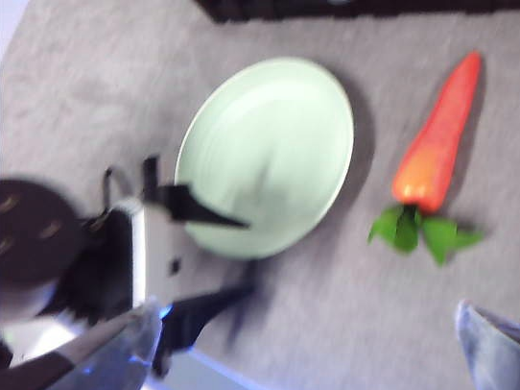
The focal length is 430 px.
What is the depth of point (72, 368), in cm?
8.8
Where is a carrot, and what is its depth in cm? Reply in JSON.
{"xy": [434, 145], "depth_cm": 33.4}
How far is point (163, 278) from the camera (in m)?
0.28
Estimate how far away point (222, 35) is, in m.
0.51
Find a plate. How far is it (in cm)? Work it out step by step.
Location: (271, 145)
Endpoints: (217, 253), (312, 63)
Size in pixels = √((312 - 217)² + (253 - 63)²) = 212 px
Real size ≈ 20.4 cm
Distance from the camera = focal length × real size / size in pixels = 430 × 20.4 / 212 = 41.4 cm
